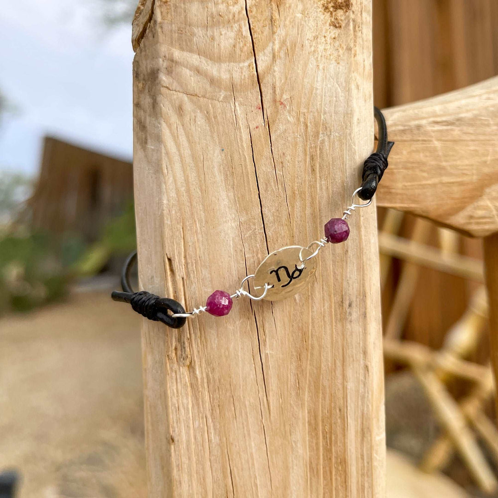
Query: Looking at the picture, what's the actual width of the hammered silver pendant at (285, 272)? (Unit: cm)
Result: 1.1 cm
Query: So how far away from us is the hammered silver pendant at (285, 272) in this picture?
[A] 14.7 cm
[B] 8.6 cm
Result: A
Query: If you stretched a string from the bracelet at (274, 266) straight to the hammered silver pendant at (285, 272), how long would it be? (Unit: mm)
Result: 3 mm
